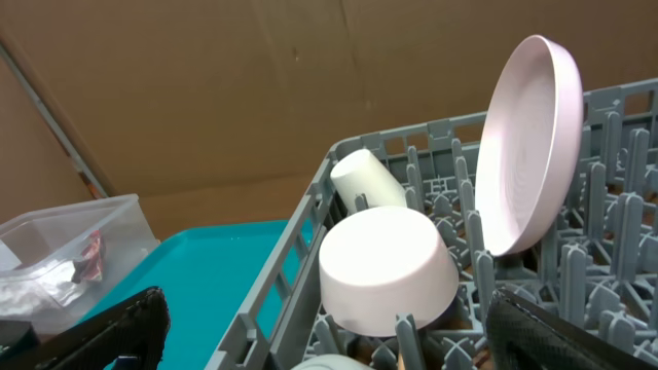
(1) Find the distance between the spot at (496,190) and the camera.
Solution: around 34.0 centimetres
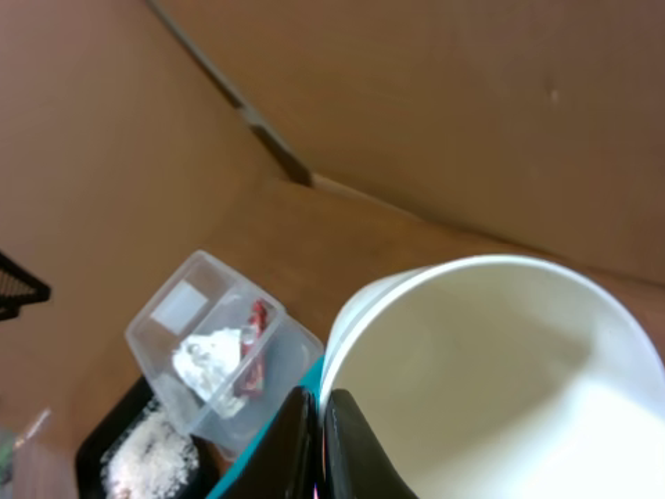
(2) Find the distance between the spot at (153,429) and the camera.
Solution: around 69.1 centimetres
